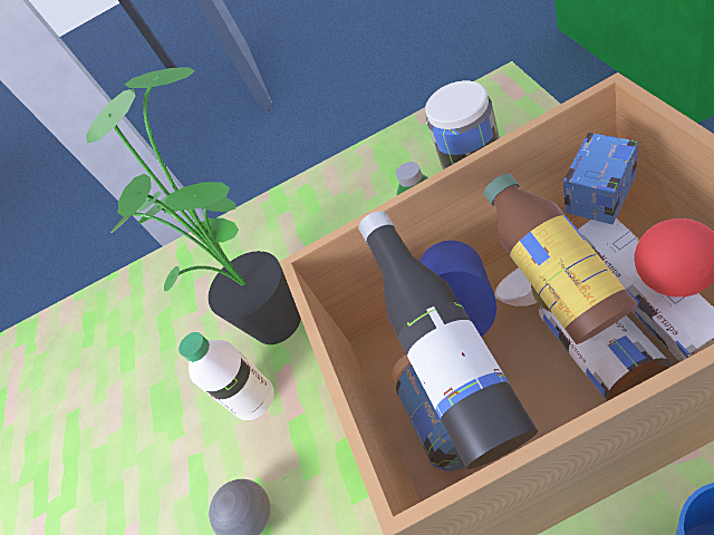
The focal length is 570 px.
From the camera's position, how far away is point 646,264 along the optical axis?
0.473 meters

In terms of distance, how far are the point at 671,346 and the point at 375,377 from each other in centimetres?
30.9

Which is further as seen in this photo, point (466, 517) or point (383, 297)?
point (383, 297)

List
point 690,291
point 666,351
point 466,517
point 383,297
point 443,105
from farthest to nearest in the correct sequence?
1. point 443,105
2. point 383,297
3. point 666,351
4. point 690,291
5. point 466,517

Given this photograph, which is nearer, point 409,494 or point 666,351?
point 409,494

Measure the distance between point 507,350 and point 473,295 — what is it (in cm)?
14.5

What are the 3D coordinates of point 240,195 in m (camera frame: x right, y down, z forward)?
(-0.461, -0.284, 2.267)

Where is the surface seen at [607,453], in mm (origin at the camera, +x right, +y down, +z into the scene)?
(191, 141, 436)

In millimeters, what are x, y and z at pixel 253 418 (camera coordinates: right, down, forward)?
(-126, 185, 700)

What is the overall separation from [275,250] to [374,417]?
0.373 m

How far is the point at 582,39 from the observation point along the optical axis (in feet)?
6.664

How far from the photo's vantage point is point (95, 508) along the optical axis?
706mm

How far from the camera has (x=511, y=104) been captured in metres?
0.877

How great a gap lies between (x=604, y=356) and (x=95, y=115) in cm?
169.7

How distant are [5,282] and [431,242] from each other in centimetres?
246.7

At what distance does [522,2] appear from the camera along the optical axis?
236.5 centimetres

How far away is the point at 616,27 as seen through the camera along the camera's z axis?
5.896 ft

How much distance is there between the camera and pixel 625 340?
524 millimetres

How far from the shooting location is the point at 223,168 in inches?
95.40

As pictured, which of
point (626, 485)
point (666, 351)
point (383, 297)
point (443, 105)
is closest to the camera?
point (626, 485)

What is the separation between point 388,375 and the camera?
0.667 m

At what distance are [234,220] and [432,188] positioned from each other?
455 millimetres
